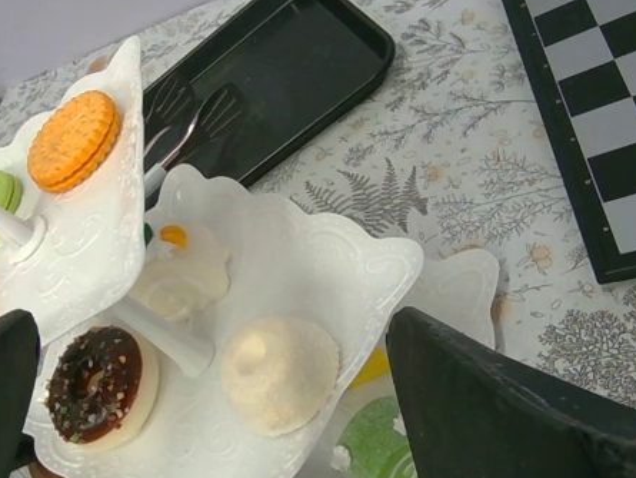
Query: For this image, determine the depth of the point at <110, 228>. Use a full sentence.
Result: The point at <110, 228> sits 0.214m from the camera.
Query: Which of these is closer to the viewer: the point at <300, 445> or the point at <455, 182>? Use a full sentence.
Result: In this photo, of the point at <300, 445> and the point at <455, 182>, the one closer to the camera is the point at <300, 445>.
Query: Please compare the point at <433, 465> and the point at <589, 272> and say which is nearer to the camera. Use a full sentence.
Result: From the camera's viewpoint, the closer of the point at <433, 465> and the point at <589, 272> is the point at <433, 465>.
